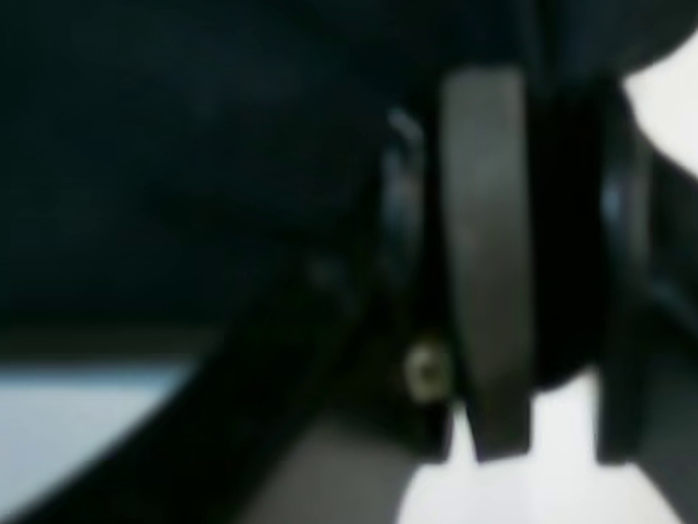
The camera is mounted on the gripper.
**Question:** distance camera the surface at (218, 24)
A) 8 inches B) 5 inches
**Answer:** B

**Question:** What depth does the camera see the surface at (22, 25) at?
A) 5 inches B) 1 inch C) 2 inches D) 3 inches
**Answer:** A

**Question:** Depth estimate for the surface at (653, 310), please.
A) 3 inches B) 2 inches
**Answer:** A

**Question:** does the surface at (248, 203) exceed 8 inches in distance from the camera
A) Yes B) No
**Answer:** B

